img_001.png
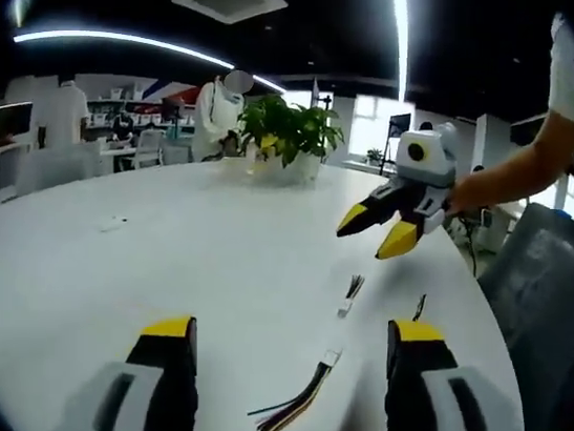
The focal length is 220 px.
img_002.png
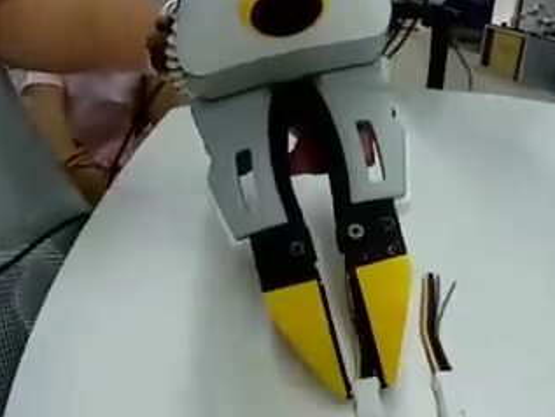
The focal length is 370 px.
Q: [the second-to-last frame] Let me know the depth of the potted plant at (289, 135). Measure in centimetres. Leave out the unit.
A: 68.8
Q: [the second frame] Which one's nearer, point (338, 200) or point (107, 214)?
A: point (338, 200)
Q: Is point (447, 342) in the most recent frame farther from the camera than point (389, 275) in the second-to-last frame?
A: No
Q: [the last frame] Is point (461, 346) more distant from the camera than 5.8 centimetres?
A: Yes
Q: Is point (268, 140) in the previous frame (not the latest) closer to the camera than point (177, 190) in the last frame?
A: No
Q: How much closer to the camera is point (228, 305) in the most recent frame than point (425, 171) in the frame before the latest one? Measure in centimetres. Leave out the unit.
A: 4.3
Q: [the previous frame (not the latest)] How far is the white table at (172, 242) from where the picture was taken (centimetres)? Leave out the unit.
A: 28.6
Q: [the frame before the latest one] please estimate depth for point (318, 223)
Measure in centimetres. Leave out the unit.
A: 43.9
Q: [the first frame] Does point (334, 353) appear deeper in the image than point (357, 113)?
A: No
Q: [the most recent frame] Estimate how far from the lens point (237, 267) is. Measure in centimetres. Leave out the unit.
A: 21.0
